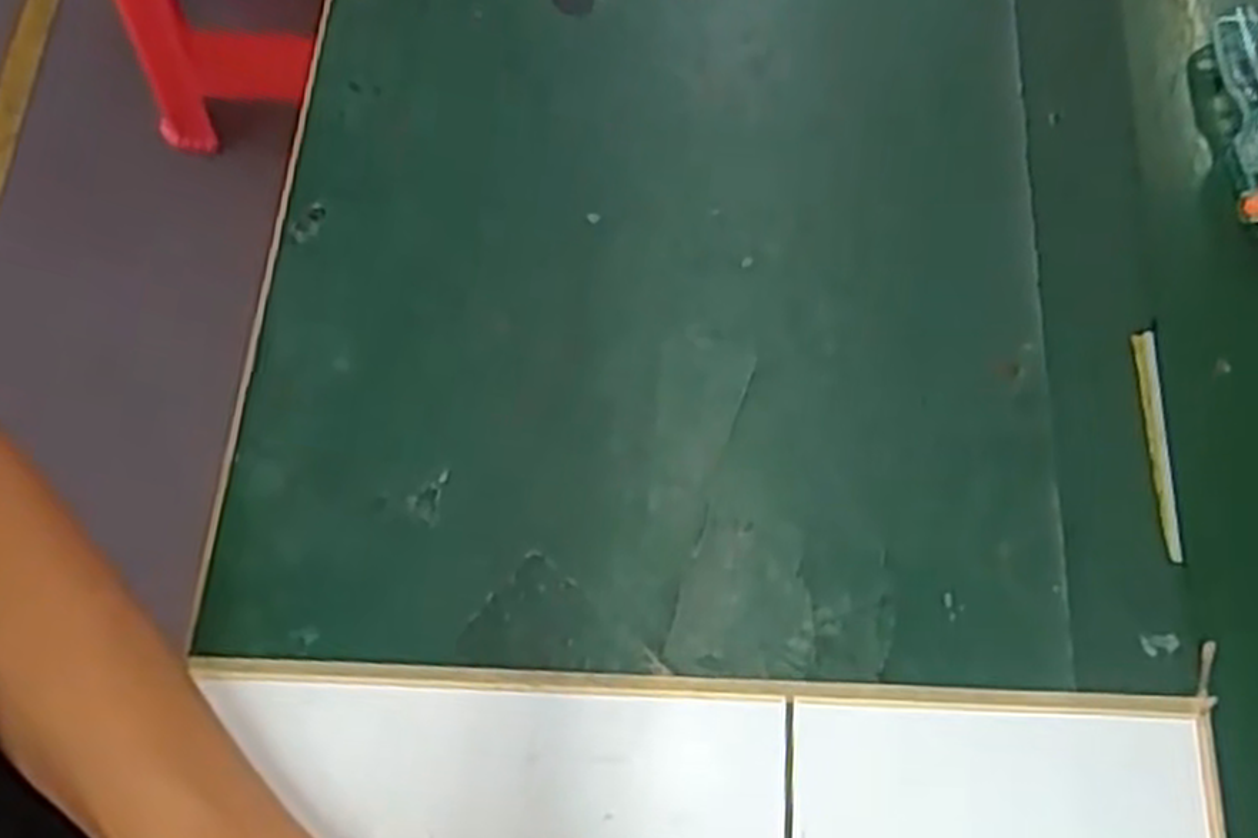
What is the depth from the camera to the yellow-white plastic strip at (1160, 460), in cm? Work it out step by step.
Edges: (1141, 330), (1175, 565)
Real span parallel to the image plane ≈ 10.2 cm
Apparent span = √((1175 - 1141)² + (565 - 330)²) = 237 px
Focal length ≈ 1120 px
Distance from the camera = focal length · real span / apparent span = 1120 · 10.2 / 237 = 48.2 cm
